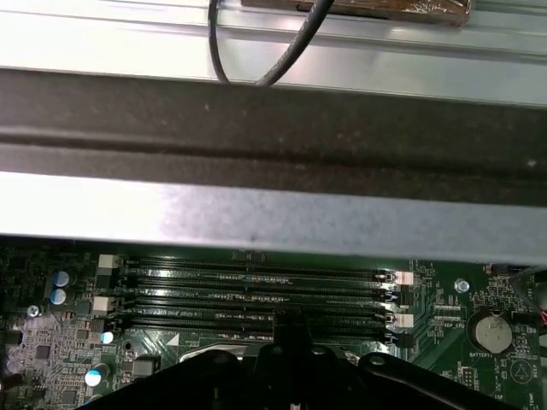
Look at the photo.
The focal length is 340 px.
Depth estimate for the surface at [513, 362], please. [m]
roughly 0.184 metres
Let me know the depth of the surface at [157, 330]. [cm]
roughly 17.9 centimetres
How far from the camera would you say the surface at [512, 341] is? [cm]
roughly 18.6 centimetres
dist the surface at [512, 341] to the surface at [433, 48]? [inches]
roughly 7.8 inches
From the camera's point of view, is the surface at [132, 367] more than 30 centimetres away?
no
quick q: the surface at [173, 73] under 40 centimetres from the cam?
yes
